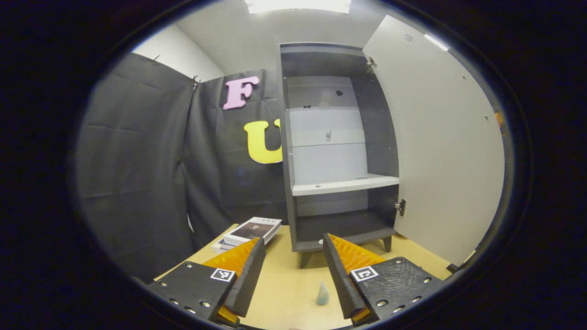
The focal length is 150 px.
pixel (204, 109) distance from lens: 97.7 centimeters
pixel (390, 173) distance from pixel (319, 200): 35.7 centimeters
pixel (259, 194) depth estimate: 95.6 centimeters
pixel (390, 173) camera depth: 46.5 centimeters
pixel (267, 58) distance from viewpoint: 190.8 centimeters
more remote of pixel (335, 171) and pixel (213, 233): pixel (213, 233)
